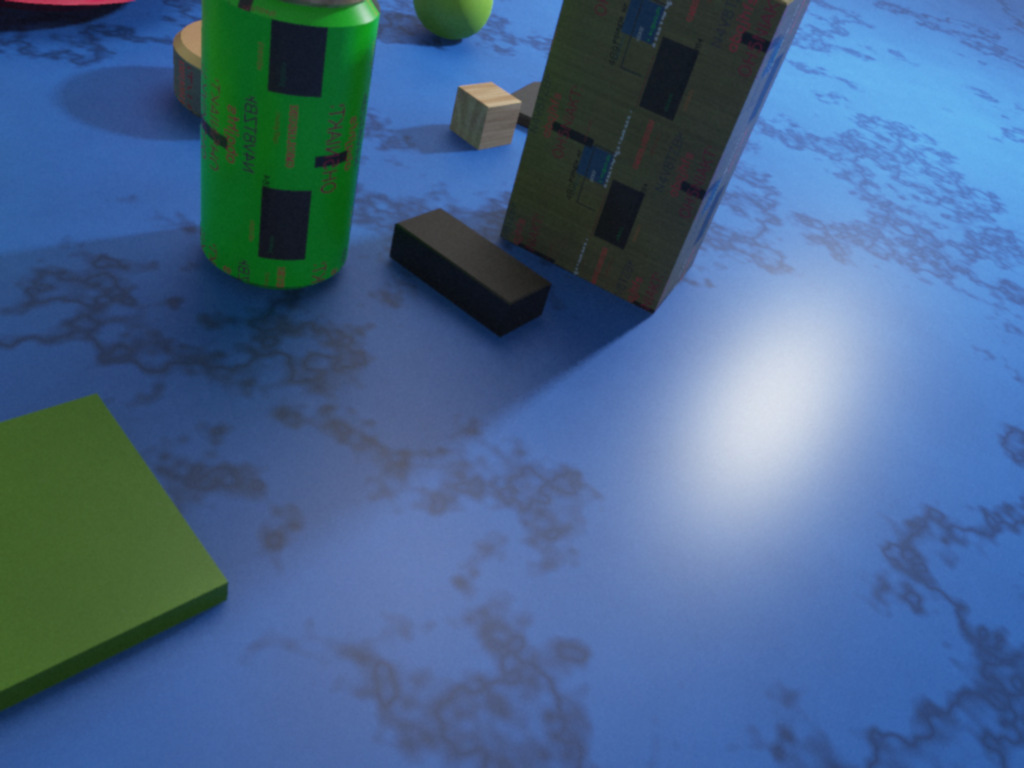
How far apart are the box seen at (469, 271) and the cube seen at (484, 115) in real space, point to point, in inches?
6.7 in
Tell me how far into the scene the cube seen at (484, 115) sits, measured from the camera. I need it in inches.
20.5 in
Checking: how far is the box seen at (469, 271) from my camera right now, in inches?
15.4 in
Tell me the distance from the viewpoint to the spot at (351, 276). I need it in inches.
15.8 in
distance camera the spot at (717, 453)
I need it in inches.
14.6 in
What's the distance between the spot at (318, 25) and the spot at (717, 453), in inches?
9.2 in
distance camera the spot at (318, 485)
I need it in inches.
12.0 in
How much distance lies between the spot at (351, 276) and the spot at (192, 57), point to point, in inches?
6.6 in
